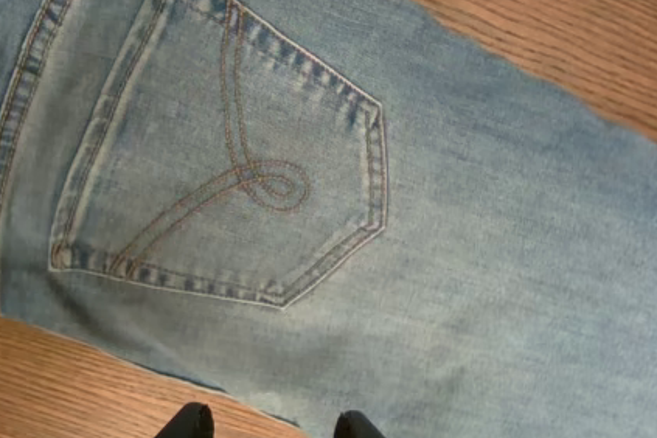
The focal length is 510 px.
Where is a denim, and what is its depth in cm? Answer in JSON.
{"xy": [218, 170], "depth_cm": 25.3}
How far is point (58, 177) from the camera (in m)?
0.25
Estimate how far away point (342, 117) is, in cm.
25.0
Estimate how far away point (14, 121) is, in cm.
24.4
